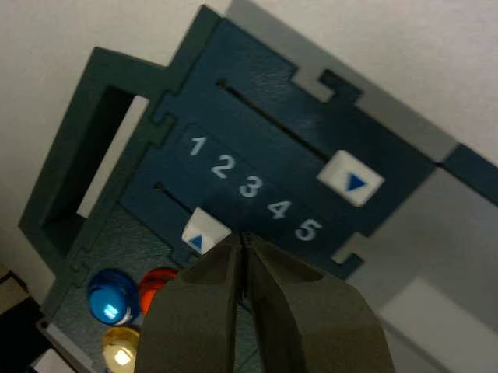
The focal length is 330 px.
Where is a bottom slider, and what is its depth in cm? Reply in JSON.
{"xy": [205, 232], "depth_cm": 14.7}
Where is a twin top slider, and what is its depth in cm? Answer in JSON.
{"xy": [351, 179], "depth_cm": 11.5}
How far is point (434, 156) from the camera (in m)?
0.119
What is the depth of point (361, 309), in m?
0.073
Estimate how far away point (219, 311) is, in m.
0.075
